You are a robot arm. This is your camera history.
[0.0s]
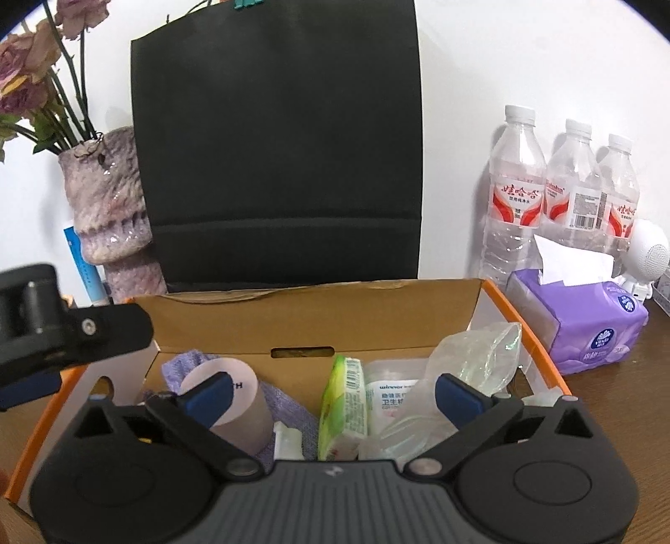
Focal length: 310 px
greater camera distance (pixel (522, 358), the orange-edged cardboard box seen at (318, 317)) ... The orange-edged cardboard box seen at (318, 317)
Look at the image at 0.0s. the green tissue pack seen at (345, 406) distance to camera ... 170 millimeters
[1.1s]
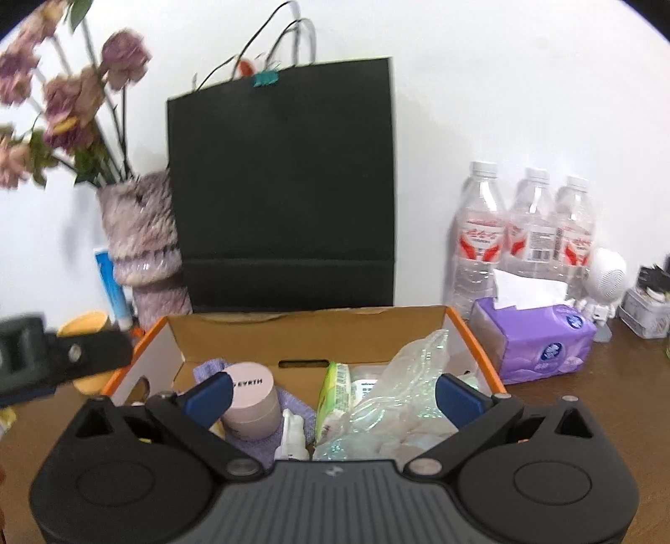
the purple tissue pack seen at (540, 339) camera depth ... 273 millimeters
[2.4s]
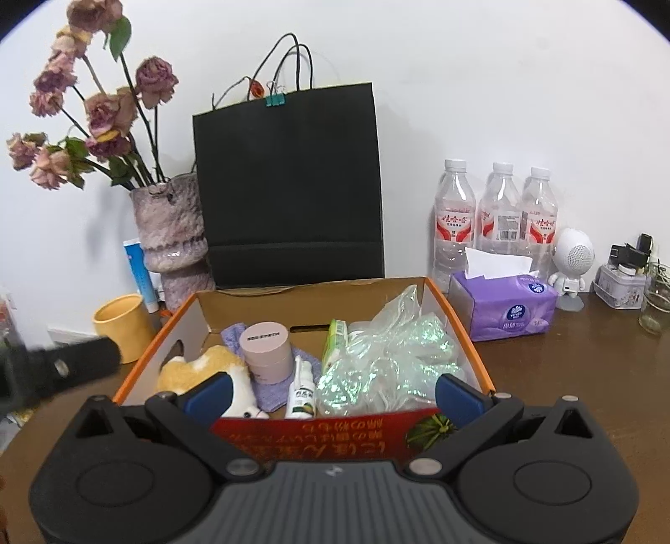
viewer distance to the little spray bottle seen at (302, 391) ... 293 millimeters
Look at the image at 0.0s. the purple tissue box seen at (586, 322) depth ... 197 millimeters
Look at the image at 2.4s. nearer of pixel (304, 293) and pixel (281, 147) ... Pixel (281, 147)
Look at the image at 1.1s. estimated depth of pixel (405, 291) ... 456 millimeters
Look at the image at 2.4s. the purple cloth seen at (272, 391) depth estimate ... 327 millimeters
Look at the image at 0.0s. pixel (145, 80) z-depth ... 185 millimeters
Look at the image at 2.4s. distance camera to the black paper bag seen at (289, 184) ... 375 millimeters
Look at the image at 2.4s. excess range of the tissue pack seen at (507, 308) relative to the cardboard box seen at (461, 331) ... 69 millimeters
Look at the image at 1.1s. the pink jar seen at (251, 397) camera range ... 244 millimeters
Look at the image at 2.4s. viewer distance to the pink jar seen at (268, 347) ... 324 millimeters
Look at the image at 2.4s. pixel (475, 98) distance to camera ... 374 millimeters
